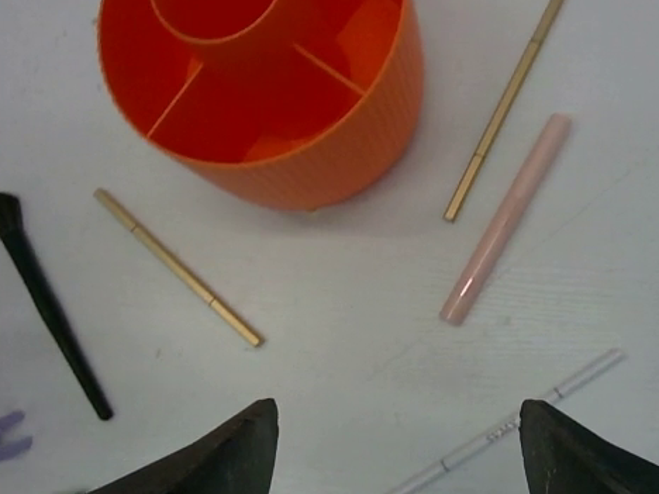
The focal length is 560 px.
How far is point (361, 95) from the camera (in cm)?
23.8
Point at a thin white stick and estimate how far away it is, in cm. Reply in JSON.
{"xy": [613, 356], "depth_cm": 29.7}
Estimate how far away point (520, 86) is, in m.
0.32
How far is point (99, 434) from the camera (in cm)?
34.5
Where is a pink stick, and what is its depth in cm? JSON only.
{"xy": [556, 128], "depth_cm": 30.6}
